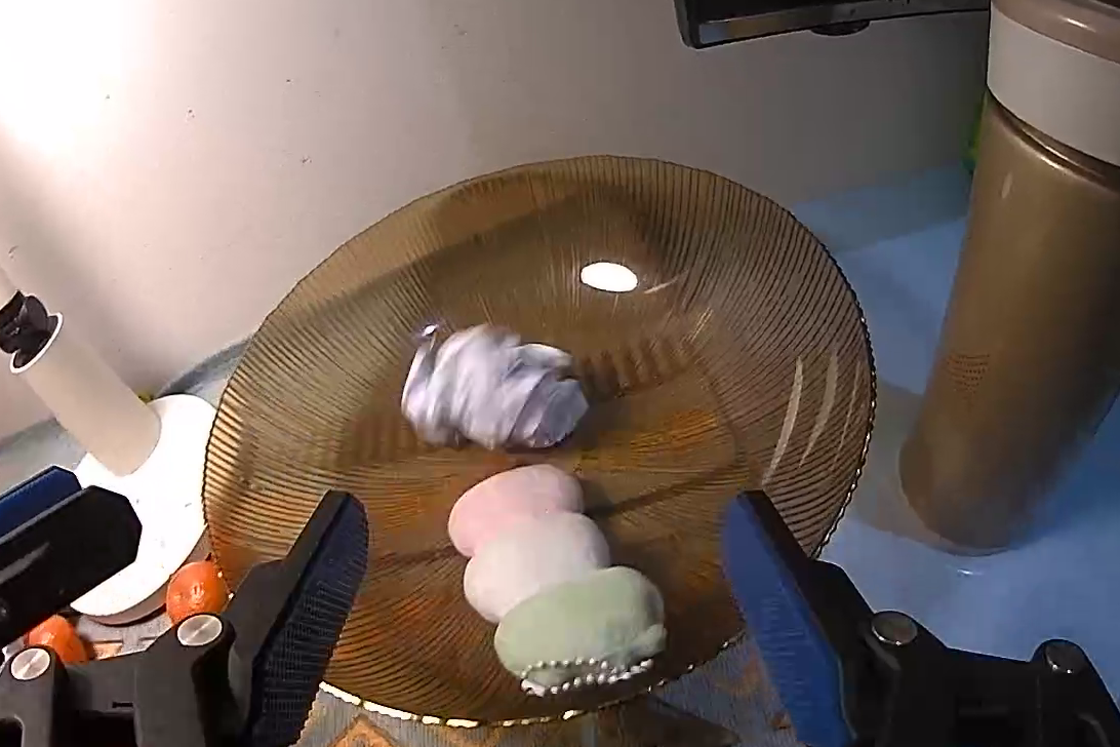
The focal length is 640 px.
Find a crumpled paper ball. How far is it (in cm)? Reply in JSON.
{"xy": [497, 398], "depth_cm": 25.9}
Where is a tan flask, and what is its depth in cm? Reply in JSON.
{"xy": [1077, 278], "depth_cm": 11.2}
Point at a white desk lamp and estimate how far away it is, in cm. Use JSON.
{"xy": [123, 422], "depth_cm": 32.1}
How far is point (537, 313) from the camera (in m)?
0.341
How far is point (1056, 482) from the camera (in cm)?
16.3
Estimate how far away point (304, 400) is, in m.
0.296
